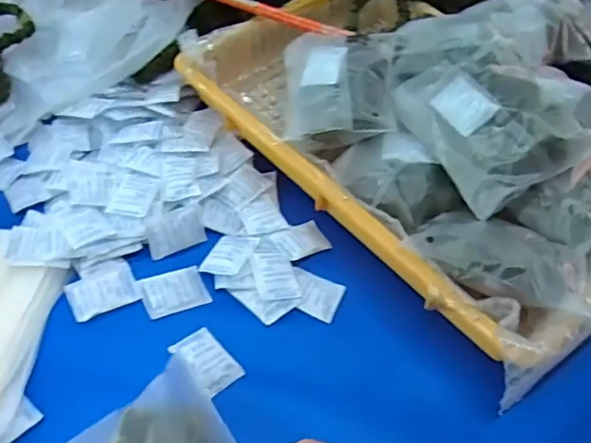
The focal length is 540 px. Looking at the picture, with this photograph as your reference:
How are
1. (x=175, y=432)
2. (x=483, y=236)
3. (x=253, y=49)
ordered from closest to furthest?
1. (x=175, y=432)
2. (x=483, y=236)
3. (x=253, y=49)

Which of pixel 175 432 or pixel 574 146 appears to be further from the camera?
pixel 574 146

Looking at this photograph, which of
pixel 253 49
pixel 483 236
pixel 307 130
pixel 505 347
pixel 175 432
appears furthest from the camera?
pixel 253 49

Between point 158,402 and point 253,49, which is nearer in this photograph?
point 158,402

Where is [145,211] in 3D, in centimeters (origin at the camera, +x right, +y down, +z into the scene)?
(-11.8, -0.8, 42.8)

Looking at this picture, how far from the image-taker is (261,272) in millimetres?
411

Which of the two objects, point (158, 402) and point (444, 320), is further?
point (444, 320)

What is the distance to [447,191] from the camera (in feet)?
1.37

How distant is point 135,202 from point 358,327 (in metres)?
0.20

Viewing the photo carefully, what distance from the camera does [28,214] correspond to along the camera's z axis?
0.43 metres

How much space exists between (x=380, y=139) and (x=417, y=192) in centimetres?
5.9

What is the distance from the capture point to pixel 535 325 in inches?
14.61

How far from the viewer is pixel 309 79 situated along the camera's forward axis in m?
0.45

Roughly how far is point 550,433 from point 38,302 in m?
0.36

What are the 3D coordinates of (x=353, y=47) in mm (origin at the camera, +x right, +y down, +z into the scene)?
(50, -150, 468)

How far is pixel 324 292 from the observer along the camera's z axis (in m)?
0.42

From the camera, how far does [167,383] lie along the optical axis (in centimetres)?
32.8

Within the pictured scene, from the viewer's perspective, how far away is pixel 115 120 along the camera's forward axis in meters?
0.51

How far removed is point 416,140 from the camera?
43.3 centimetres

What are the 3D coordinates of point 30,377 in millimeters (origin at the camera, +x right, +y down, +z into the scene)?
(-175, 103, 358)

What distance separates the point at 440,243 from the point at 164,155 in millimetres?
247

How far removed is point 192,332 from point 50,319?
3.97 inches

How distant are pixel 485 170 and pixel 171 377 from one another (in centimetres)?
25.8
